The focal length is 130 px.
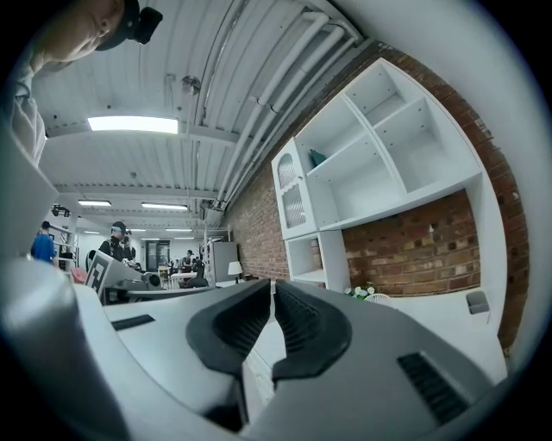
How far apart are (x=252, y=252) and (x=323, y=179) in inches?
70.09

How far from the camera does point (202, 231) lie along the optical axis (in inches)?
152.24

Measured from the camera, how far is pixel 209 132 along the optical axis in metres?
1.523

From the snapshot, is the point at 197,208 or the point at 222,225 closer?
the point at 197,208

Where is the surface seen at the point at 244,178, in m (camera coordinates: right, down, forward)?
(-0.548, -0.725, 2.289)

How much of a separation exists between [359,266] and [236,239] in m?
2.628

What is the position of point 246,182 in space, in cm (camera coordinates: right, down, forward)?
(-55.7, -71.5, 248.2)

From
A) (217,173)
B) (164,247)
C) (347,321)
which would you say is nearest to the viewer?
(347,321)

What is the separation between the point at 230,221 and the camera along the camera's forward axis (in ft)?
11.149

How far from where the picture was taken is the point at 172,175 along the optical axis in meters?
2.327

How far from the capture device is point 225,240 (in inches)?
131.52

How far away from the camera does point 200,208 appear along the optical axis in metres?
3.429

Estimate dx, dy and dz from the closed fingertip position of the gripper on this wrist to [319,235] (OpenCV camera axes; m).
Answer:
(0.234, 0.034, 0.529)

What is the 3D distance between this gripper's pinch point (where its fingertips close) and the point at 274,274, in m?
1.618

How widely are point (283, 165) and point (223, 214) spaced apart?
330.7 centimetres

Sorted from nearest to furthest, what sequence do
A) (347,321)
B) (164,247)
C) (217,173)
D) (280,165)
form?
(347,321) → (280,165) → (217,173) → (164,247)

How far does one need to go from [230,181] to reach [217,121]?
1120 mm

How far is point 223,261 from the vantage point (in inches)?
96.54

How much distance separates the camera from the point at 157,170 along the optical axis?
2.062 m

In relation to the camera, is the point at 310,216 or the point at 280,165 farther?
the point at 280,165

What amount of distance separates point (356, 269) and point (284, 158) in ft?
2.970

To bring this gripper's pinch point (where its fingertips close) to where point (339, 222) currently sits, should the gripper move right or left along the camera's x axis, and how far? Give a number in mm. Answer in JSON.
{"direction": "right", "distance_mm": 299}

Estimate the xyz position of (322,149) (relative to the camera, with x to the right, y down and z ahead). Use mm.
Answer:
(364, -529, 899)

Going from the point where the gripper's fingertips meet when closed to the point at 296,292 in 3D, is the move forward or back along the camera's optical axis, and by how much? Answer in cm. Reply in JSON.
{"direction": "back", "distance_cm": 1.9}

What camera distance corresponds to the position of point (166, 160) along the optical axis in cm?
189.8

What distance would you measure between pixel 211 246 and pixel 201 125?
213.2cm
